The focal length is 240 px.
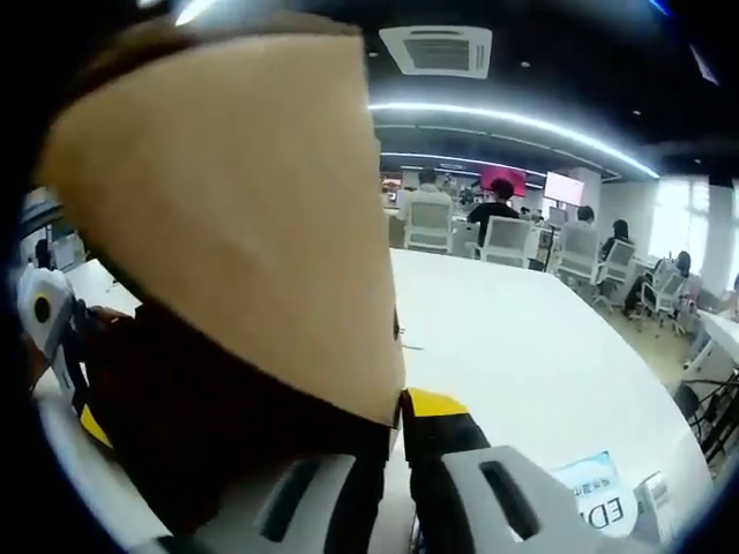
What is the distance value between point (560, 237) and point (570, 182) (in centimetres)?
83.6

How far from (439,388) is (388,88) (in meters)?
3.475

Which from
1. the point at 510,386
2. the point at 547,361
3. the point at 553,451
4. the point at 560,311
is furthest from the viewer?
the point at 560,311

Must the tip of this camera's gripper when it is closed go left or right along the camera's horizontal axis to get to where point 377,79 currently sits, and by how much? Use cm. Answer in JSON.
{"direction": "left", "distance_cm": 15.0}

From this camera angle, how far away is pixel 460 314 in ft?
1.384

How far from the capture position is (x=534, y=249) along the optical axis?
312.7 centimetres

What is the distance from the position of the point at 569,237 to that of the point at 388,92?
114.19 inches

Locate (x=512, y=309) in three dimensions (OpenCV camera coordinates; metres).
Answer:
(0.256, 0.060, 0.453)

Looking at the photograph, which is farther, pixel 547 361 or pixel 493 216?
pixel 493 216

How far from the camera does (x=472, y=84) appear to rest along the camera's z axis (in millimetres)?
2096

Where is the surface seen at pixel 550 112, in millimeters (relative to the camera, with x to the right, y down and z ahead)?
(2193, -2284, 2120)

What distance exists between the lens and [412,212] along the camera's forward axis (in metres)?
2.405

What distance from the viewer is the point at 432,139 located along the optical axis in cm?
393.0

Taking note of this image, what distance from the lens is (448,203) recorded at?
229.2 centimetres

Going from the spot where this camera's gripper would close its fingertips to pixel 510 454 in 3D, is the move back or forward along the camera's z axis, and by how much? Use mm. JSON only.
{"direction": "back", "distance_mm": 79}

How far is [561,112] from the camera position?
6.564 feet

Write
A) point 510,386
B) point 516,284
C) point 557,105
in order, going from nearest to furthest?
1. point 510,386
2. point 516,284
3. point 557,105

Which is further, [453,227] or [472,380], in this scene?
[453,227]

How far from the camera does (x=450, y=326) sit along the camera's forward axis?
379 millimetres

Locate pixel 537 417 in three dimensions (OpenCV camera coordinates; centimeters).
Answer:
(15.9, 14.5, 19.1)

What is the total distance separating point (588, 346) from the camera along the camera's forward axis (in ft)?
1.021

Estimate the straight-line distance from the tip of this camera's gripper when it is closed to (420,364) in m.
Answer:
0.166

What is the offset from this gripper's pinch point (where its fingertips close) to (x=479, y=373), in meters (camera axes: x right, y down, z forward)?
(0.101, 0.058, 0.141)

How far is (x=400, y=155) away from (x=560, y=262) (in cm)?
335.1

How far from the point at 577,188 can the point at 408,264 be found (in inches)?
115.64

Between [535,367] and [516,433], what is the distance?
0.421 feet

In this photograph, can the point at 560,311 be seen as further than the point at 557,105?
No
